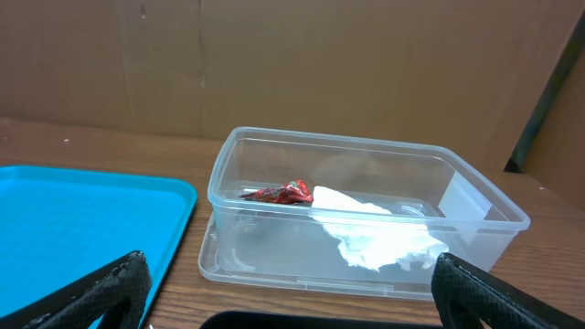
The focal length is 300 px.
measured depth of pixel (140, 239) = 35.0cm.
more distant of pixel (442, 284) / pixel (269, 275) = Pixel (269, 275).
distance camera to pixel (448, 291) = 9.0cm.
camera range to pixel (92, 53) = 55.9cm.
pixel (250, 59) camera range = 56.1cm.
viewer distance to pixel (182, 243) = 35.4cm.
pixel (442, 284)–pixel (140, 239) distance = 34.6cm.
